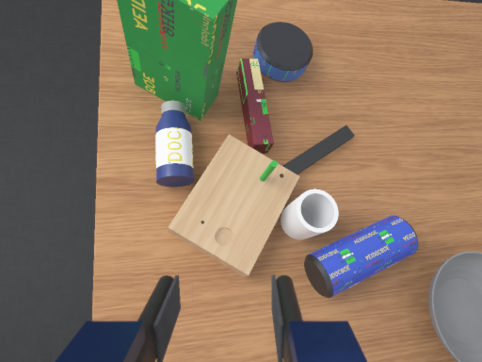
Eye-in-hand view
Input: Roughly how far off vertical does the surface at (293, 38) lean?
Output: 90 deg
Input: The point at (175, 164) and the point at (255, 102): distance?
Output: 14 centimeters
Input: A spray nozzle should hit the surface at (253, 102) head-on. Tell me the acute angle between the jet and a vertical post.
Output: 1 deg
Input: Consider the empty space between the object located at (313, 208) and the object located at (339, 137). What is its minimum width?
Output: 3 centimeters
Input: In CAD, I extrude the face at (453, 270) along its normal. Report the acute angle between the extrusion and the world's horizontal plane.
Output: 52 deg
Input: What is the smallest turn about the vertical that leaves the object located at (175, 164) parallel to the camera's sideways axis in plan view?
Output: 85 deg
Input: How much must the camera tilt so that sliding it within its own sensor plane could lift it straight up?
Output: 69 deg
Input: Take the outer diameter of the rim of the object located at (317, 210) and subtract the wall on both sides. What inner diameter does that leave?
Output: 4 centimeters
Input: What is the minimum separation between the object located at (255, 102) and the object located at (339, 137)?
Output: 3 centimeters
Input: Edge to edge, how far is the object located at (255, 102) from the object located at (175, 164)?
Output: 8 centimeters
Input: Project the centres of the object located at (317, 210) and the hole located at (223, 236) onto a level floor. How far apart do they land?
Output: 11 centimeters
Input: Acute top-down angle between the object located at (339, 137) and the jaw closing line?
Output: 35 deg
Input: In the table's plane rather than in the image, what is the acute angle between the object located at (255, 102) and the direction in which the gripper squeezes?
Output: 82 deg
